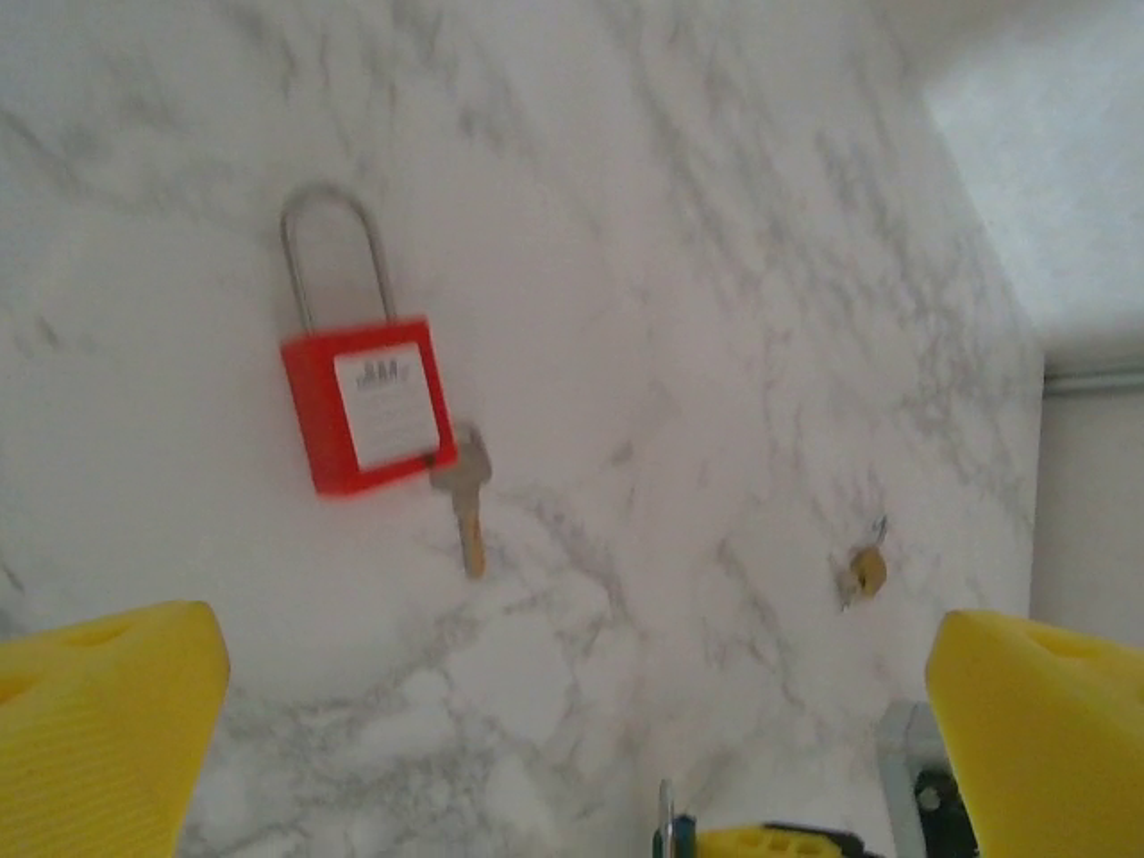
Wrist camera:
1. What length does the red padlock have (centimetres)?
approximately 9.1cm
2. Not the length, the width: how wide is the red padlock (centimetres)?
approximately 3.9cm
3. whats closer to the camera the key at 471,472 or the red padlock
the red padlock
